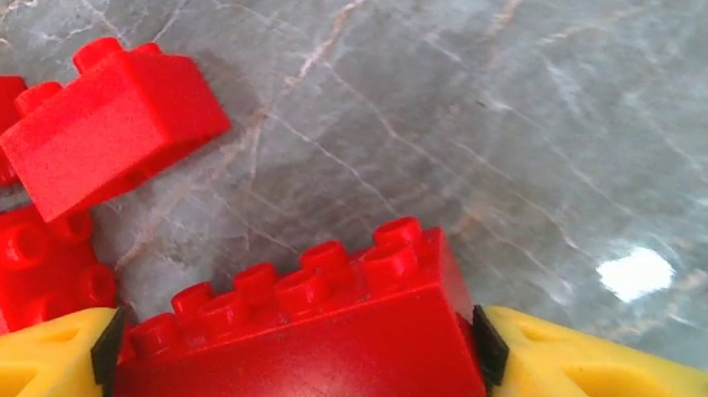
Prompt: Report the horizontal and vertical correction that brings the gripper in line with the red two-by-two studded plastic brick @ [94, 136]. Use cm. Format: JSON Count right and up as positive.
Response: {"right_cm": -3.7, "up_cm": 3.3}

